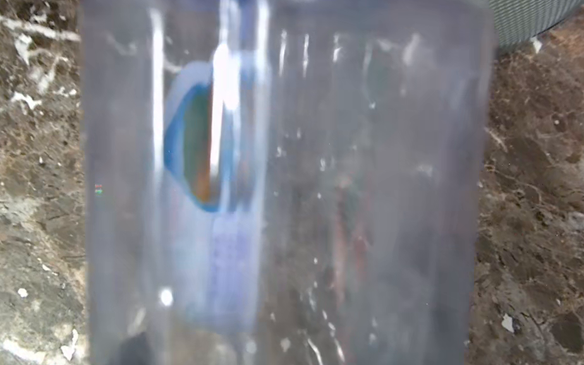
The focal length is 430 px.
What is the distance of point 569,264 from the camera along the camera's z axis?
0.252 m

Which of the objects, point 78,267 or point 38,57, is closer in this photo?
point 78,267

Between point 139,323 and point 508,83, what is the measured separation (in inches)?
10.63

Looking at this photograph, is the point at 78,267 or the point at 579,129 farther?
the point at 579,129

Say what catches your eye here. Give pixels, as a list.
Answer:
- white-capped bottle (280, 185)

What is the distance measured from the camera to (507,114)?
26.6cm

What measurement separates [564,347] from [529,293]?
0.027 m

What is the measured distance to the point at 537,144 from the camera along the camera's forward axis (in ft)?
0.863

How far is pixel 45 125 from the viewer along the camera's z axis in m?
0.249

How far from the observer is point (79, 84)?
255 millimetres

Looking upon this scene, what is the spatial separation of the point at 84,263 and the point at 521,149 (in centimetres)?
25.8

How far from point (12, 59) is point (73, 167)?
8.6cm

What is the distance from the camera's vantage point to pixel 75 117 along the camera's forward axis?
25.0 centimetres

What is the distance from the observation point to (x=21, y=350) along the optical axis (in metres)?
0.227

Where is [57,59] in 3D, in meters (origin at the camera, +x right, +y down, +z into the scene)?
(-0.154, -0.075, 0.257)

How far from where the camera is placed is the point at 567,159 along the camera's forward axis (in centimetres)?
26.3

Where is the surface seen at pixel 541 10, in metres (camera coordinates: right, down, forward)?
(0.127, -0.083, 0.220)
